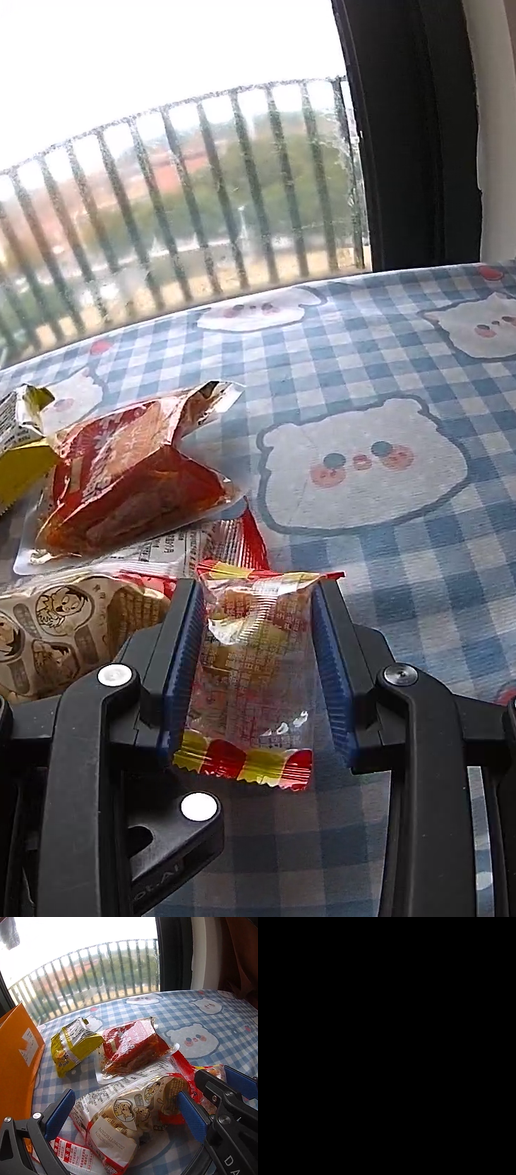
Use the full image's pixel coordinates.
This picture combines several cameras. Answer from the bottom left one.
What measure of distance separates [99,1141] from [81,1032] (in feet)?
0.48

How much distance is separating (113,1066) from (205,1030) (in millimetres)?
192

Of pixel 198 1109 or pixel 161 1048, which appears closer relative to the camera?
pixel 198 1109

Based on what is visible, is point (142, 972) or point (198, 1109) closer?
point (198, 1109)

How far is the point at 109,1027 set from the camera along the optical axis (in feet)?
0.80

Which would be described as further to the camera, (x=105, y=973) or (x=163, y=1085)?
(x=105, y=973)

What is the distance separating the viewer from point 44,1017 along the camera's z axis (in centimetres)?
178.6

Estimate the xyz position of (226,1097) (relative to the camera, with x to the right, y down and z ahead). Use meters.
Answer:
(0.064, 0.032, 0.055)

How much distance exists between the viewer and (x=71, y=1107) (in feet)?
0.30

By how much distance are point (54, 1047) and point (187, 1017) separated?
27.1 centimetres

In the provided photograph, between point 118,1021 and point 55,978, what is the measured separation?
1.87 m

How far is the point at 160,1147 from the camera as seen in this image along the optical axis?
9.4 cm

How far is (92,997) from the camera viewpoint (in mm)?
1847

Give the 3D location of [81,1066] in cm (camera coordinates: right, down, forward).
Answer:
(-7.5, 3.2, 18.3)

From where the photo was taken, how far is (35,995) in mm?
1445

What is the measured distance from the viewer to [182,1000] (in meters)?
0.30

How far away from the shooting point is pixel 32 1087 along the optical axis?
0.15 meters
